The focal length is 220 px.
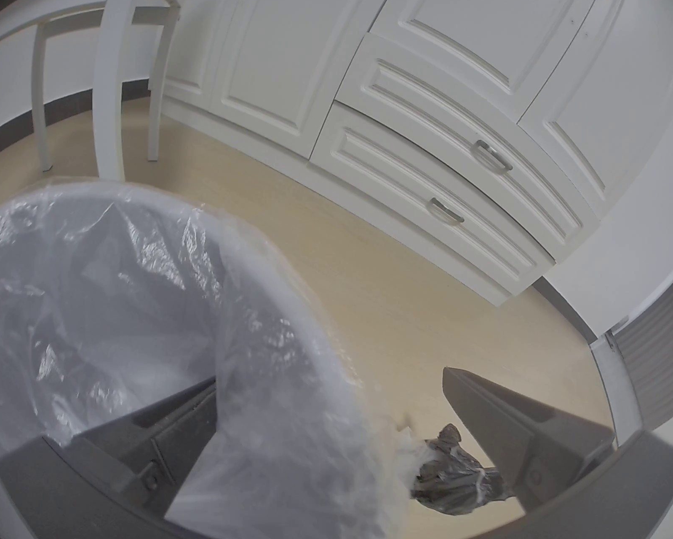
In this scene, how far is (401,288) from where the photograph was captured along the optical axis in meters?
0.516

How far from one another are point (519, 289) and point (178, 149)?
1160 mm

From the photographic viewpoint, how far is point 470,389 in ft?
0.230

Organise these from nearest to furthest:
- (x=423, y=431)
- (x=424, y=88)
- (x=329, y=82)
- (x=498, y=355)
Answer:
(x=423, y=431), (x=424, y=88), (x=329, y=82), (x=498, y=355)

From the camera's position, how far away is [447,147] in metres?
0.437

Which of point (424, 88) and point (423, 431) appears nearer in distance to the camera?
point (423, 431)

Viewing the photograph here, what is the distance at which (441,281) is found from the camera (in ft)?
2.029

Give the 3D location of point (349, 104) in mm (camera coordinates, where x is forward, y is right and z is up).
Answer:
(451, 31, 398)

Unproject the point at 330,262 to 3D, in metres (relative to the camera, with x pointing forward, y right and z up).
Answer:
(0.471, -0.012, 0.014)

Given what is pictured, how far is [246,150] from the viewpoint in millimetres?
628

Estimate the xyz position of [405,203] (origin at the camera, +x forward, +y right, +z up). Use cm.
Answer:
(56.9, 18.9, 18.0)

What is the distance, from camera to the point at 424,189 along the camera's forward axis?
20.79 inches

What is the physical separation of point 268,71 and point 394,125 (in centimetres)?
37.5

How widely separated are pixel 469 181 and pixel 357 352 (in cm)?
47.9

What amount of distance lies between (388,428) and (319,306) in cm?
22.6

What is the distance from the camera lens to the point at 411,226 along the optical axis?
613 millimetres

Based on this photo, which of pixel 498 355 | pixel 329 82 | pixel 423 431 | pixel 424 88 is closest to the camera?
pixel 423 431

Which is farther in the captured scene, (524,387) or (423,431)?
(524,387)

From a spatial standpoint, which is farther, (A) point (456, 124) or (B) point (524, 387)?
(B) point (524, 387)

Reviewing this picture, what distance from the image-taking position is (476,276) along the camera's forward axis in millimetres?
629

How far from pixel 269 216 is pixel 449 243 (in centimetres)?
49.8

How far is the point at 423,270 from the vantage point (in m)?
0.615

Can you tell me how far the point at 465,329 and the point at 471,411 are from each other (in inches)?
21.41
